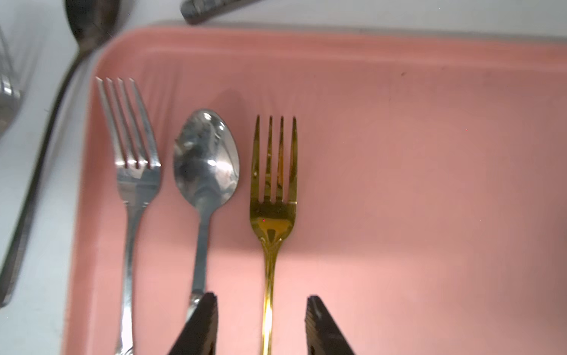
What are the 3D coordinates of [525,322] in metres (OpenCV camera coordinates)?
(0.133, 0.074, 0.157)

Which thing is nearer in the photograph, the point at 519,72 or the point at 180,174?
the point at 180,174

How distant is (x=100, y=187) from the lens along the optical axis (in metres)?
0.145

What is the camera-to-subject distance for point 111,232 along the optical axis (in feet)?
0.481

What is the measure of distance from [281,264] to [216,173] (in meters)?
0.062

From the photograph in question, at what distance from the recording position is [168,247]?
14.8cm

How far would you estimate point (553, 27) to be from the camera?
0.534 feet

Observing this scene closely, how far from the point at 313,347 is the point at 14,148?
202 mm

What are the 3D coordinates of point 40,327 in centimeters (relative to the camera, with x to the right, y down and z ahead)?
(-14.8, 8.5, 14.8)

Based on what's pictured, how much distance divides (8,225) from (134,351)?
0.107 metres

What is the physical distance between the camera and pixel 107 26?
5.57 inches

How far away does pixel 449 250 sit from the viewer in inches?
6.13

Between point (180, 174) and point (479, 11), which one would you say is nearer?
point (180, 174)

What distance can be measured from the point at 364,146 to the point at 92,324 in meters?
0.187

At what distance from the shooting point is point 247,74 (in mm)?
151

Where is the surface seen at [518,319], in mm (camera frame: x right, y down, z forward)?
(129, 73, 157)

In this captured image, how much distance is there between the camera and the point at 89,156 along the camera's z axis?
0.458 ft

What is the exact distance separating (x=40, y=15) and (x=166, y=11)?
0.279 feet

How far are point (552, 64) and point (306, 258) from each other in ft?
0.585

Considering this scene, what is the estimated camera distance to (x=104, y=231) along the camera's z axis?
14.6 cm
